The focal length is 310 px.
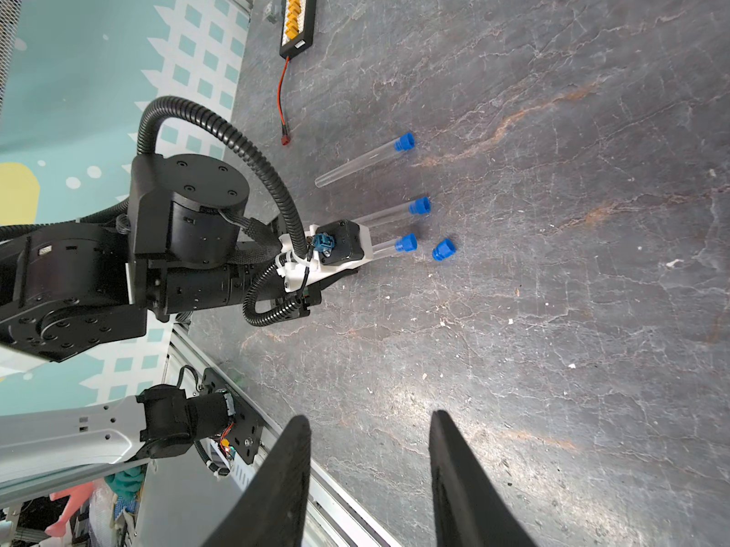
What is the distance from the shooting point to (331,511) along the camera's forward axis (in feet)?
1.255

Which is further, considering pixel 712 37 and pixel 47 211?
pixel 47 211

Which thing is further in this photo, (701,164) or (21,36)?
(21,36)

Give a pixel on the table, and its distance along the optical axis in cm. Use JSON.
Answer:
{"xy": [599, 332], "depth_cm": 23.4}

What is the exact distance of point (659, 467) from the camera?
20.8 centimetres

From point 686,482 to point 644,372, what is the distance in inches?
2.51

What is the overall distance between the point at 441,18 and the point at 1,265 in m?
0.461

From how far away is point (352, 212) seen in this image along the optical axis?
40.7cm

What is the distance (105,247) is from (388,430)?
1.007 ft

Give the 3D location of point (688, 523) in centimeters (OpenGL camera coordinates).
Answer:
(20.5, -14.8, -19.8)

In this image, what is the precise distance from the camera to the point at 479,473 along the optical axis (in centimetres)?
7.3

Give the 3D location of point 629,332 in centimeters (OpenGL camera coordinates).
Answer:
(19.2, -3.9, -22.3)

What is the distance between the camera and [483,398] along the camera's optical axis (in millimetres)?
282

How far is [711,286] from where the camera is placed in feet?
0.654

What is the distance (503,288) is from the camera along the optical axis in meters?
0.279

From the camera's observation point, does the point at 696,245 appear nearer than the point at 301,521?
No

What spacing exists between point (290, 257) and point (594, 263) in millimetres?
244

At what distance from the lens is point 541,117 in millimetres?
272
